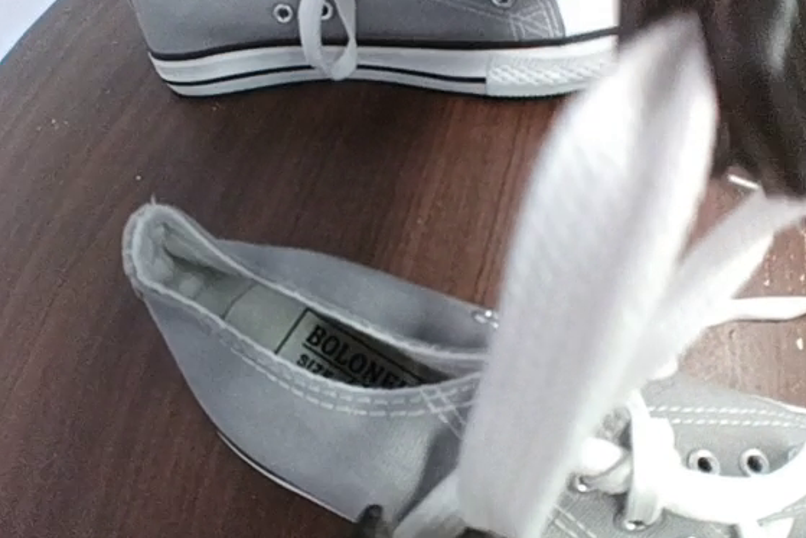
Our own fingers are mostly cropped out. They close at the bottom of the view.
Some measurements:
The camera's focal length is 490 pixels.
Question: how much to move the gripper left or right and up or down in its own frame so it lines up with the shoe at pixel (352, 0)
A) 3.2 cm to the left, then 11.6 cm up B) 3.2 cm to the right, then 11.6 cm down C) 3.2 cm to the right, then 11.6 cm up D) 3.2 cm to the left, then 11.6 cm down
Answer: A

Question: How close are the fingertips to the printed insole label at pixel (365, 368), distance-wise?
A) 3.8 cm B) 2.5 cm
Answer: A

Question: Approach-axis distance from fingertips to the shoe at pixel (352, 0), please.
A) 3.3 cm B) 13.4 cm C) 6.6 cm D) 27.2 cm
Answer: B

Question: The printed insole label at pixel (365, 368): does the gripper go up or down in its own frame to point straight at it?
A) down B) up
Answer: B

